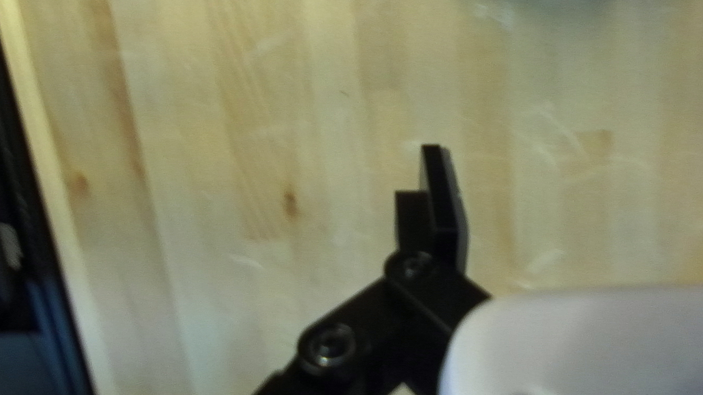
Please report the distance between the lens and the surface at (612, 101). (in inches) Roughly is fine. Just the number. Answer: 12
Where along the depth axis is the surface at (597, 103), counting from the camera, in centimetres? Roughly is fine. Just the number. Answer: 30
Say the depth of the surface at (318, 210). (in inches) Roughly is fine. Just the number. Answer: 14
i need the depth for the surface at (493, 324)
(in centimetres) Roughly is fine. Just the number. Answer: 9
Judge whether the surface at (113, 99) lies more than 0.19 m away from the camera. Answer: yes
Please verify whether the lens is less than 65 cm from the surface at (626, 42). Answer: yes
